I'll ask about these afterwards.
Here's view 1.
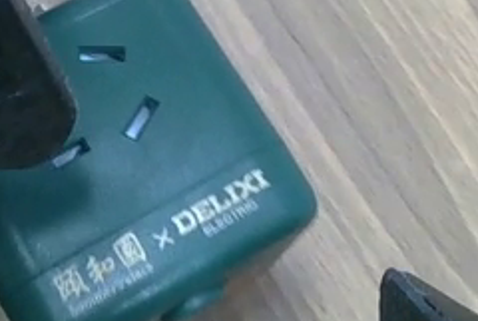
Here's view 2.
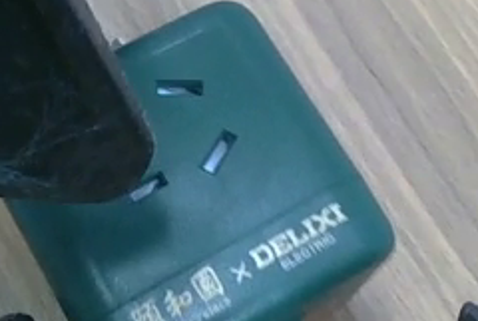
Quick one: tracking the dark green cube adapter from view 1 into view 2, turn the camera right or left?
right
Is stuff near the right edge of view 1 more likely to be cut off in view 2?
yes
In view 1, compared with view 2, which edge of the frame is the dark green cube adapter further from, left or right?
right
